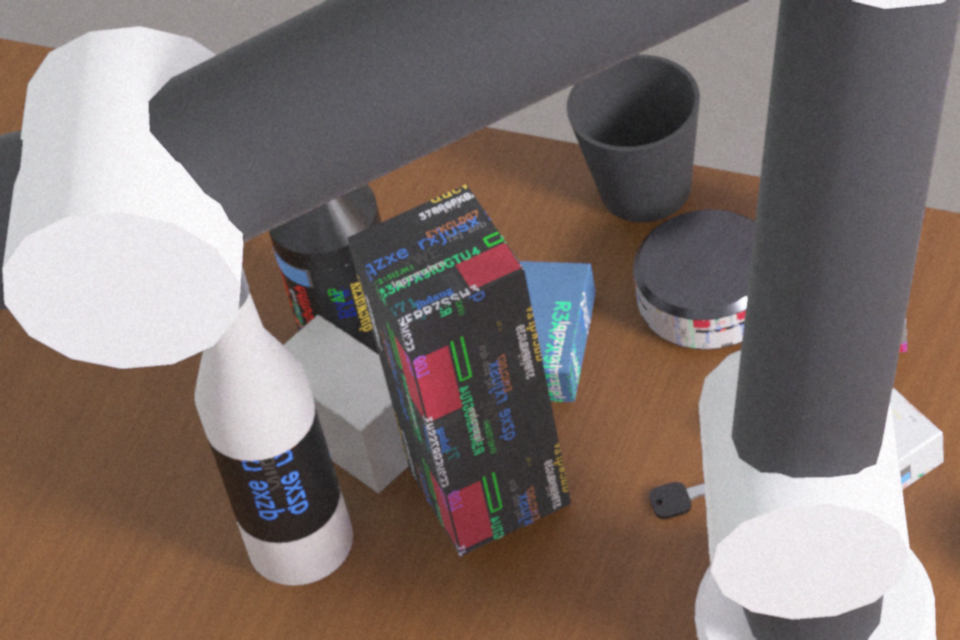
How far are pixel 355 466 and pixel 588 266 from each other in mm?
184

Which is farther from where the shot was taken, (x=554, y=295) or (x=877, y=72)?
(x=554, y=295)

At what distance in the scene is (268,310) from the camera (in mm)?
1712

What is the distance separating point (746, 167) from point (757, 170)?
0.01 m

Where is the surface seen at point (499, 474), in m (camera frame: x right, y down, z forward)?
(0.011, 0.084, 1.538)

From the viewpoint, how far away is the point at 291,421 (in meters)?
1.48

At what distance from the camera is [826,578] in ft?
4.50

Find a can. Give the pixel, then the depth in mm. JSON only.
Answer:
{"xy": [696, 278], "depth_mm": 1633}

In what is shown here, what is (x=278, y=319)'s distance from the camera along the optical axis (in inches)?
67.18

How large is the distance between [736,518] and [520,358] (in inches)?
7.30

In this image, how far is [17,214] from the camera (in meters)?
1.12

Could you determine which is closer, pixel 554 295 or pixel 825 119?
pixel 825 119

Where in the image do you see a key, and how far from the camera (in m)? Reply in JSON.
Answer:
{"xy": [674, 499], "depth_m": 1.573}

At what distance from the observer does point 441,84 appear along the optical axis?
1.09 meters

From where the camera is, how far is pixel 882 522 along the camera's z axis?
4.385 ft

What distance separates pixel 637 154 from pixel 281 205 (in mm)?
554

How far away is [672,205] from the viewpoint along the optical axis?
5.603 ft

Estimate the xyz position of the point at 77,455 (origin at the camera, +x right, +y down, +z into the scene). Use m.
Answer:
(-0.236, 0.079, 1.660)

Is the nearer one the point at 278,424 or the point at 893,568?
the point at 893,568
